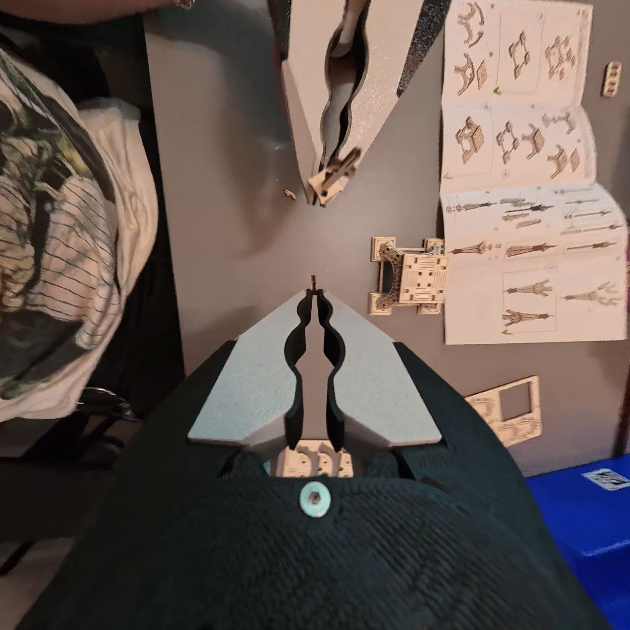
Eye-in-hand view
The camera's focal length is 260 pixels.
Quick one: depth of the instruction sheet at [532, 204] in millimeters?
Approximately 271 millimeters.
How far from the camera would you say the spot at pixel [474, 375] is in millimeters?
Roughly 331 millimeters from the viewpoint.
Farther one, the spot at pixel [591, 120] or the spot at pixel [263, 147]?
The spot at pixel [591, 120] sits farther back.
